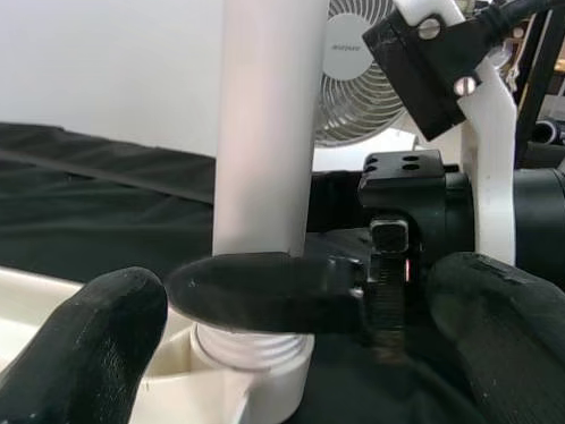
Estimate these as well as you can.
If I'm looking through this camera, how far away is pixel (454, 316)?
(A) 92 millimeters (B) 143 millimeters
(A) 92 millimeters
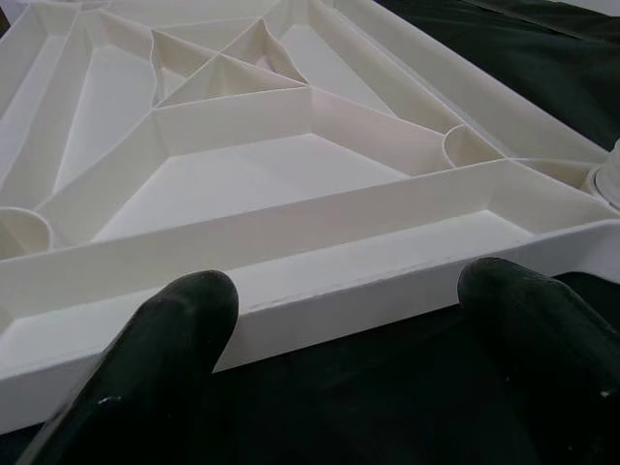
If I'm looking through this camera, how far away is pixel (78, 199)?
(A) 279 millimeters (B) 155 millimeters (C) 500 millimeters
(B) 155 millimeters
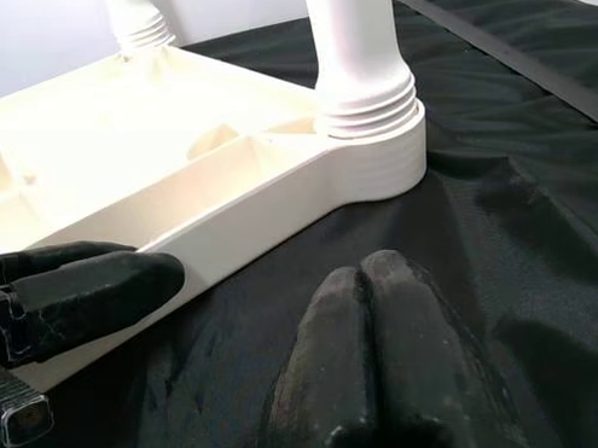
If I'm looking through this camera, how far away is pixel (312, 306)?
(A) 38 millimeters (B) 82 millimeters
(B) 82 millimeters
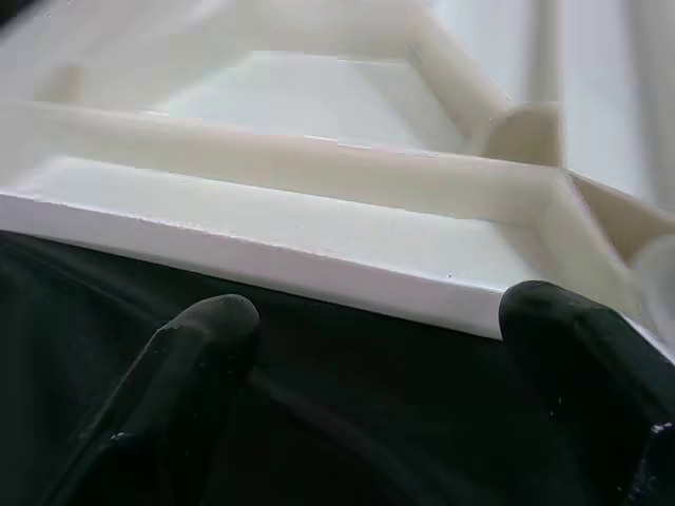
If I'm looking through this camera, how far away is pixel (146, 173)?
(A) 183 millimeters (B) 95 millimeters (C) 49 millimeters
(A) 183 millimeters
